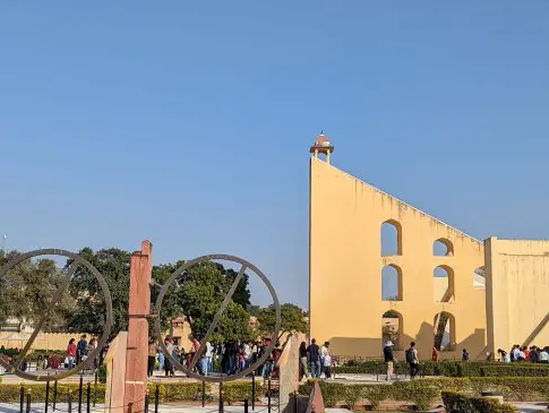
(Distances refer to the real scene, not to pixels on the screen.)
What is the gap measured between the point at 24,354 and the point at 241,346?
39.3ft

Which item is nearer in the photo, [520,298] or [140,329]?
[140,329]

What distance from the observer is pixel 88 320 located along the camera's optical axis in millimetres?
44864

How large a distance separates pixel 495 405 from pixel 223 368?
505 inches

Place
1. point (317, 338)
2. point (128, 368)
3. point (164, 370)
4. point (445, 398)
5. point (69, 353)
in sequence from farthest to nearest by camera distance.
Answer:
point (317, 338)
point (164, 370)
point (69, 353)
point (445, 398)
point (128, 368)

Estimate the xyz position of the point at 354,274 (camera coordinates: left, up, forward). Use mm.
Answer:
(-3429, -2933, 33515)

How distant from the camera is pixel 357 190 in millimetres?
34009

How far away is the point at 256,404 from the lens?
17.9 m

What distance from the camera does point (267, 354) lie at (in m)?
14.6

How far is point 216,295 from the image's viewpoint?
3800cm

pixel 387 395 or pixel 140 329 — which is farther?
pixel 387 395

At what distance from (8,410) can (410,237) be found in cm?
2068

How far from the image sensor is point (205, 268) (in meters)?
39.8

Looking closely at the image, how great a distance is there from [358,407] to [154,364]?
9.08 metres

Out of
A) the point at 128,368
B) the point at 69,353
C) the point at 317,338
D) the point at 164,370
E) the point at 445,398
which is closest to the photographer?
the point at 128,368

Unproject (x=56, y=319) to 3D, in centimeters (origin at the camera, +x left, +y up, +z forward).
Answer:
(1424, -741, 5035)

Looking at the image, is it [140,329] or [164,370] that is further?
[164,370]

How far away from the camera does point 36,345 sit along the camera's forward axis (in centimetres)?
4609

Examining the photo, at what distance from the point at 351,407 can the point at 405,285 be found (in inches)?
601

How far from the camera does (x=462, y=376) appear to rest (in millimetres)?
24321

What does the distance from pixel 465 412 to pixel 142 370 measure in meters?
6.90

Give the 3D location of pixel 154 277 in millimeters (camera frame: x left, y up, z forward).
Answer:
(6443, -3852, 41608)

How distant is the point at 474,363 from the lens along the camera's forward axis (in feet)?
84.6
